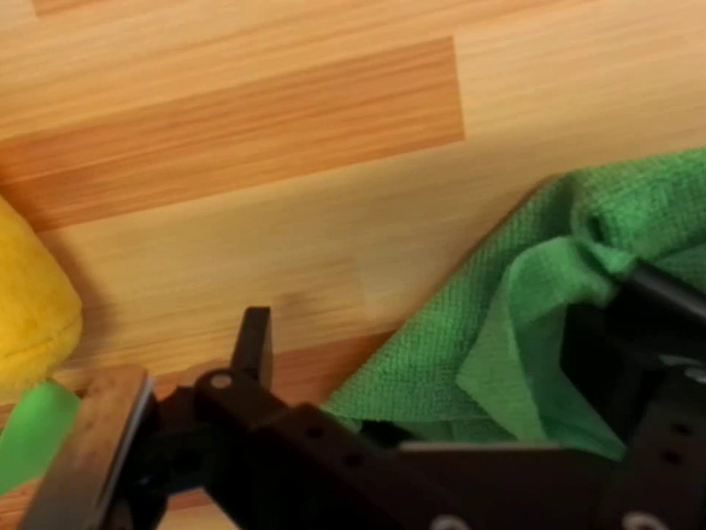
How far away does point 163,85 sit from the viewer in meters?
0.16

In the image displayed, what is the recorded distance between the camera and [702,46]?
0.527 ft

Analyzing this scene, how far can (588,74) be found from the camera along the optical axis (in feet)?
0.53

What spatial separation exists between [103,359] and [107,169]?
0.219ft

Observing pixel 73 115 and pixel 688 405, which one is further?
pixel 73 115

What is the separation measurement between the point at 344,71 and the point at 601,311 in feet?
0.33

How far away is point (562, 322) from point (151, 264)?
0.13m

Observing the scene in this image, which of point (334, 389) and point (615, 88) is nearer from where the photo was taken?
point (615, 88)

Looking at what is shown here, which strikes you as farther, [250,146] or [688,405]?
[250,146]

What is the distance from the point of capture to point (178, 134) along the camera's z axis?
6.43 inches

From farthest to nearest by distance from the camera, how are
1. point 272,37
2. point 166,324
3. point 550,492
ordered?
point 166,324 → point 272,37 → point 550,492

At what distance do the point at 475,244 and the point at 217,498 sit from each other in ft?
0.36

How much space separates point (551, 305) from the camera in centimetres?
15.8

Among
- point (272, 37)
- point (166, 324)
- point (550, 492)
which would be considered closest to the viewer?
point (550, 492)

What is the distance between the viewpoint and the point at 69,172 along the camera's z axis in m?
0.17

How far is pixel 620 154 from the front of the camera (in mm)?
168

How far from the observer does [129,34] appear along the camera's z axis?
0.508 feet

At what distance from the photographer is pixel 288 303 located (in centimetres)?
18.0

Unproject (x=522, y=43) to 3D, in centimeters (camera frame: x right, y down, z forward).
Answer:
(4.8, -6.3, 15.7)

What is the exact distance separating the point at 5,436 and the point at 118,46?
12.4cm

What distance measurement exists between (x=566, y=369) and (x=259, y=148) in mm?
114

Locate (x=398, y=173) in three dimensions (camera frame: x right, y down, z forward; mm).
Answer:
(14, -28, 168)

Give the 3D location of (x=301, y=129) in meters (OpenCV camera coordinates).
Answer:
(-0.016, -0.041, 0.164)
